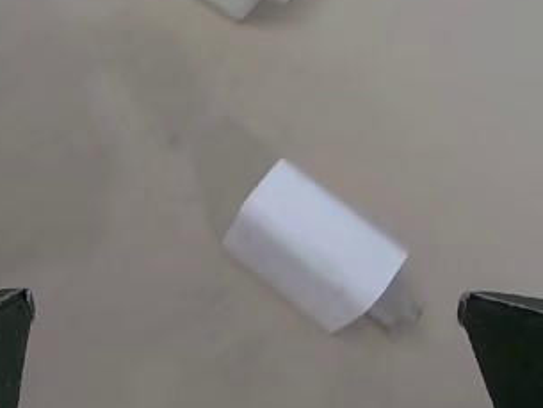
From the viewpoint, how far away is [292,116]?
0.258 metres

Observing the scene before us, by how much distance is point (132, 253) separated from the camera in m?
0.221

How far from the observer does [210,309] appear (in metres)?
0.222

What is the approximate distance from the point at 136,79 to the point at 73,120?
2.7 cm

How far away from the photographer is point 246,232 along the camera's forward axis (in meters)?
0.217

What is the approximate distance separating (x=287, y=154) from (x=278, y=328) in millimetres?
63

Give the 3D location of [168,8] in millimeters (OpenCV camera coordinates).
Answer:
(-38, -71, 258)

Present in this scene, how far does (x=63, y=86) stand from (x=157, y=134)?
3.5 centimetres

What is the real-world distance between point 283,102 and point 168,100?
1.67 inches

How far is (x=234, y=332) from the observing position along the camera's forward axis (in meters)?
0.221

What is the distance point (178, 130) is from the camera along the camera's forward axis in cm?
24.2

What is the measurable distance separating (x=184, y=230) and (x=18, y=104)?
2.68 inches

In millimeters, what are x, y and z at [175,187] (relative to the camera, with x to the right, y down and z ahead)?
(-32, -5, 234)

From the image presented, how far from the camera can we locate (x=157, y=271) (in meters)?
0.221

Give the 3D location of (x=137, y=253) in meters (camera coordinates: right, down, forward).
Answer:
(-0.042, 0.016, 0.221)

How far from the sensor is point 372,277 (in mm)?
207

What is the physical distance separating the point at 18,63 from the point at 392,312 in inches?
5.87

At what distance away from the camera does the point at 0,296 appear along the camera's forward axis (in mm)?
91
